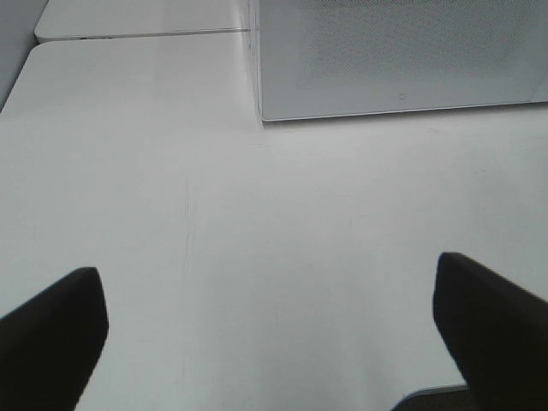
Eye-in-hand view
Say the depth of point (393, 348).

Around 365 mm.

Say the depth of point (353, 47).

Around 472 mm.

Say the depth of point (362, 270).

Around 416 mm.

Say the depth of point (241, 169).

Around 509 mm.

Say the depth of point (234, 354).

Around 365 mm.

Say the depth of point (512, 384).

Around 89 mm.

